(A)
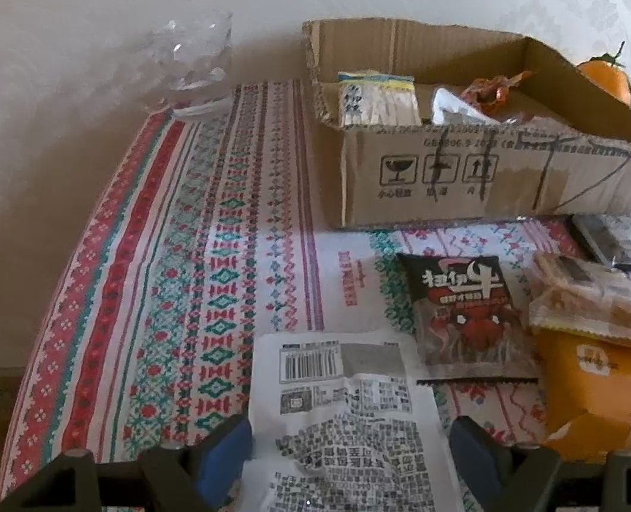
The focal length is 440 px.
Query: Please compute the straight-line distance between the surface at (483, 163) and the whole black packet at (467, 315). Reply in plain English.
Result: The whole black packet at (467, 315) lies at a distance from the surface at (483, 163) of about 9.6 cm.
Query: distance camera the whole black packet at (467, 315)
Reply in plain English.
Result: Seen from the camera, the whole black packet at (467, 315) lies at a depth of 19.3 cm.
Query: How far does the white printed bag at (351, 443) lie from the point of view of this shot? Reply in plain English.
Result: The depth of the white printed bag at (351, 443) is 16.7 cm.
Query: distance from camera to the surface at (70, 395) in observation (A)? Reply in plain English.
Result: In camera coordinates, the surface at (70, 395) in observation (A) has a depth of 18.9 cm.
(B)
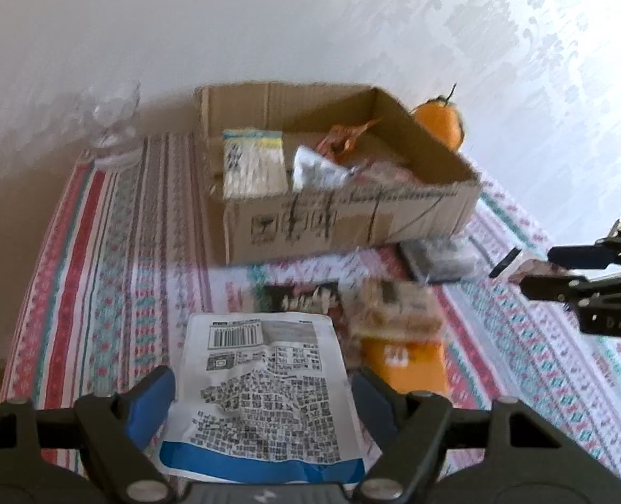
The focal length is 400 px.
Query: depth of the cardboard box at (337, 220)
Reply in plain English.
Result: Judging by eye, the cardboard box at (337, 220) is 32.7 cm from the camera.
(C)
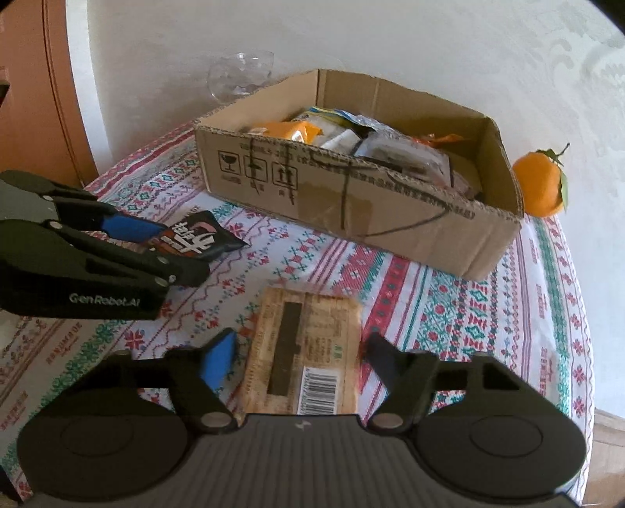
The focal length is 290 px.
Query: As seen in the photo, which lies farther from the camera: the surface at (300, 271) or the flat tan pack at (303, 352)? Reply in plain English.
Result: For the surface at (300, 271) versus the flat tan pack at (303, 352), the deeper object is the surface at (300, 271).
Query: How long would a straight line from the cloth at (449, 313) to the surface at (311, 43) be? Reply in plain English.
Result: The distance of the cloth at (449, 313) from the surface at (311, 43) is about 41.1 cm.
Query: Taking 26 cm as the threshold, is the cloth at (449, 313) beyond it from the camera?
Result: No
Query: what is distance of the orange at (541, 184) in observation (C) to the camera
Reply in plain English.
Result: Relative to the camera, the orange at (541, 184) in observation (C) sits at a depth of 24.4 cm.
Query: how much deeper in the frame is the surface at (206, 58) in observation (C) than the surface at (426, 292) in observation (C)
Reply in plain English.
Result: With the surface at (426, 292) in observation (C) set to zero depth, the surface at (206, 58) in observation (C) sits at 23.1 cm.
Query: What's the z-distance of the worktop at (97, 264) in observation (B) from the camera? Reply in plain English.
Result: The worktop at (97, 264) in observation (B) sits 31.7 cm from the camera.
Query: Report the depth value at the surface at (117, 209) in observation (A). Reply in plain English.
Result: The surface at (117, 209) in observation (A) sits 30.2 cm from the camera.
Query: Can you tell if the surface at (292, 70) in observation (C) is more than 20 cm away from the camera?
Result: Yes
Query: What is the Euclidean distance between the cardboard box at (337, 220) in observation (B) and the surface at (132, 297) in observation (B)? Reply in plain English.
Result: The direct distance between the cardboard box at (337, 220) in observation (B) and the surface at (132, 297) in observation (B) works out to 17.8 cm.
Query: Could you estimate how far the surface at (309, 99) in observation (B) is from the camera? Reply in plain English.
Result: The picture puts the surface at (309, 99) in observation (B) at a depth of 50.6 cm.
